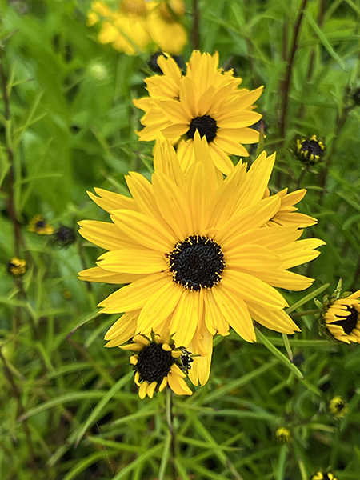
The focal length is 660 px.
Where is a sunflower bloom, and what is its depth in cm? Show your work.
Pixel: (197, 253)
Opposite edges: (79, 231), (310, 279)
Size in the image = sqrt((310 - 79)^2 + (279 - 231)^2) = 236 px
Real size ≈ 6.6 cm
Depth = focal length * real size / size in the image = 660 * 6.6 / 236 = 18.5 cm
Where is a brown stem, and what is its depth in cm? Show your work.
Pixel: (334, 143)
Opposite edges: (320, 203), (349, 86)
Size in the image = sqrt((349 - 320)^2 + (203 - 86)^2) = 121 px
Real size ≈ 4.2 cm
Depth = focal length * real size / size in the image = 660 * 4.2 / 121 = 22.9 cm
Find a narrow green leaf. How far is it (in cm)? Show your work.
Pixel: (102, 406)
Opposite edges: (75, 446), (129, 372)
Size in the image = sqrt((129 - 75)^2 + (446 - 372)^2) = 92 px
Real size ≈ 2.9 cm
Depth = focal length * real size / size in the image = 660 * 2.9 / 92 = 20.8 cm
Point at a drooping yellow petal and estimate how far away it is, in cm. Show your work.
Pixel: (134, 262)
Opposite edges: (98, 260), (167, 263)
Size in the image = sqrt((167 - 98)^2 + (263 - 260)^2) = 69 px
Real size ≈ 1.9 cm
Depth = focal length * real size / size in the image = 660 * 1.9 / 69 = 18.2 cm
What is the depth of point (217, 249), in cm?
19.2
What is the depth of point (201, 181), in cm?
18.1
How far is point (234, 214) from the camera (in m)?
0.184
